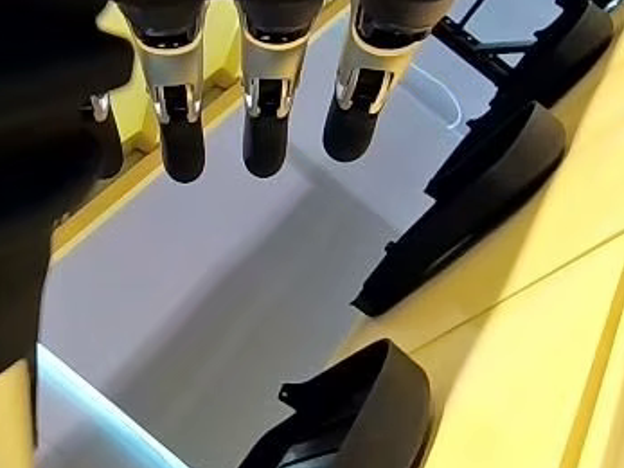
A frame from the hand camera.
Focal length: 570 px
Weighing pixel x=414, y=387 against pixel x=592, y=128 for camera distance, the nearer is pixel x=414, y=387.
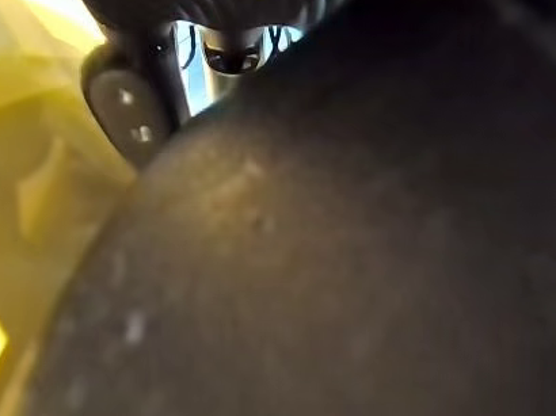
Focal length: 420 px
Weighing pixel x=400, y=61 against pixel x=130, y=117 for camera distance, the nearer is pixel x=400, y=61.
